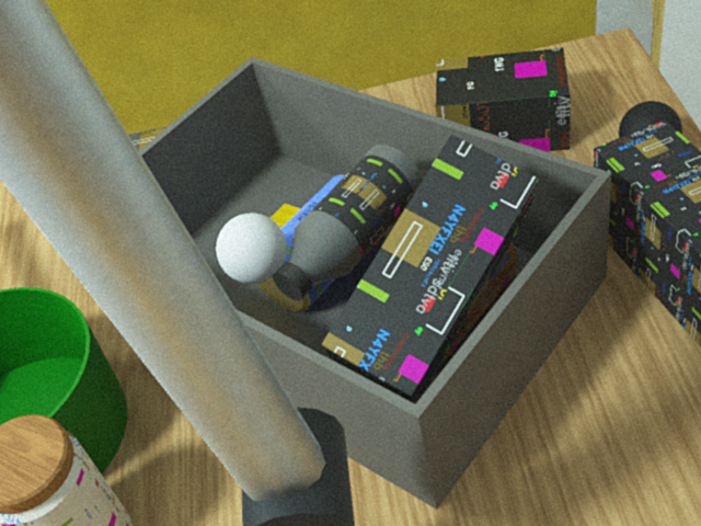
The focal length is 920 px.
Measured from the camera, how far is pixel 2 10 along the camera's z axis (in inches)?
10.97

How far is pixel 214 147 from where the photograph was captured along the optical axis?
0.90 meters

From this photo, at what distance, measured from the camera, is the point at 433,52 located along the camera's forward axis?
1.18 meters

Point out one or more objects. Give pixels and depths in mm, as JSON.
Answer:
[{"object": "ball", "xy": [251, 248], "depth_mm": 714}, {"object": "jar", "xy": [39, 478], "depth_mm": 592}, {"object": "bottle", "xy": [348, 220], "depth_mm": 735}]

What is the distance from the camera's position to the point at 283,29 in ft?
3.70

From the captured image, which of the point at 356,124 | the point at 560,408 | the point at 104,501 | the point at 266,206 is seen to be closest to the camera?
the point at 104,501

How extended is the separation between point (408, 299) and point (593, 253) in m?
0.19

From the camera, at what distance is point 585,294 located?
76.8 cm

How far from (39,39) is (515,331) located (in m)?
0.45

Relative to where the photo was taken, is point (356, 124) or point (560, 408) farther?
point (356, 124)

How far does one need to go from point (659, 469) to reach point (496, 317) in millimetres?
169

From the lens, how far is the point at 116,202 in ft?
1.09

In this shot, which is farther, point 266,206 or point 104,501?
point 266,206

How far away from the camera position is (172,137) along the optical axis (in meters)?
0.85

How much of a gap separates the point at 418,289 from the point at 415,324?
2.5 cm

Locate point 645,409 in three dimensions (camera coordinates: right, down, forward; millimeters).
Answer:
(223, 111, 703)

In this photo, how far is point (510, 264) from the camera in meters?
0.77

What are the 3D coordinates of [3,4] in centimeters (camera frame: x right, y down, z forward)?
(-10.6, -7.9, 27.9)
